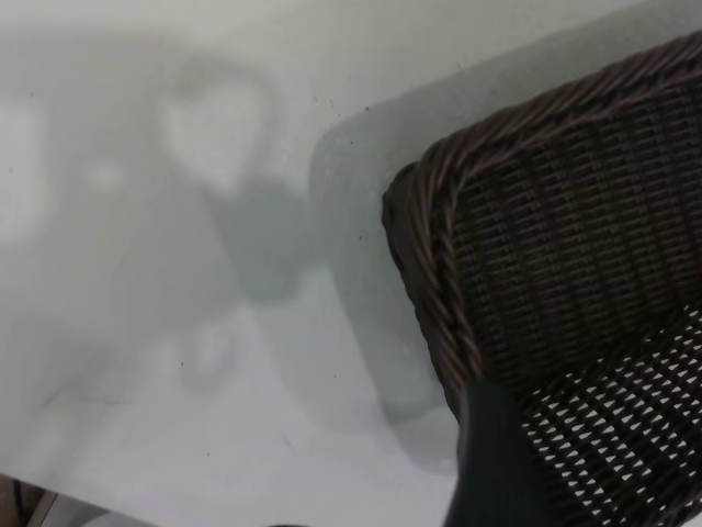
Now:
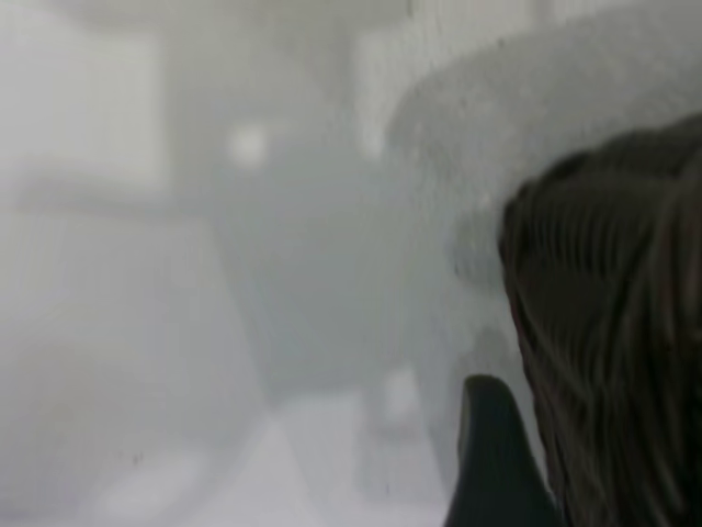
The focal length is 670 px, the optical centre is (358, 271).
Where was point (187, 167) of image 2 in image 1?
[199, 192]
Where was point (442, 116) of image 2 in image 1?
[340, 151]
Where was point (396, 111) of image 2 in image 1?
[314, 150]
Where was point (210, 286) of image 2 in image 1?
[217, 259]
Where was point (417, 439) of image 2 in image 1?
[350, 345]
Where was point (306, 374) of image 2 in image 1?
[278, 309]
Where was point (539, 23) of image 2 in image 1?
[388, 95]
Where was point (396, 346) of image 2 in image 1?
[330, 288]
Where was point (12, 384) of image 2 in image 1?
[109, 325]
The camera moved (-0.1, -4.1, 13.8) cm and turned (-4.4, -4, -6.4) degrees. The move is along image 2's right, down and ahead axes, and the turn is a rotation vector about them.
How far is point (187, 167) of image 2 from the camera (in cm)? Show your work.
Match in image 1: (199, 192)
Lens distortion: small
Without the rotation = (199, 192) rotated by (4.4, 4, 6.4) degrees = (258, 126)
Disparity in x = 258 - 187 = 71 px
Pixels from centre = 258 - 358 = -100 px
Depth = (focal length * move right - pixels from centre * move ahead) / disparity = (670 * (-0.1) - (-100) * 13.8) / 71 = (-67 - (-1380)) / 71 = 1313 / 71 = 18.5 cm
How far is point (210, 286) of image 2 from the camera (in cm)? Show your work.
Match in image 1: (217, 259)
Lens distortion: small
Without the rotation = (217, 259) rotated by (4.4, 4, 6.4) degrees = (270, 195)
Disparity in y = 195 - 286 = -91 px
Pixels from centre = 195 - 271 = -76 px
Depth = (focal length * move down - pixels from centre * move ahead) / disparity = (670 * (-4.1) - (-76) * 13.8) / (-91) = (-2747 - (-1048.8)) / (-91) = -1698.2 / (-91) = 18.7 cm
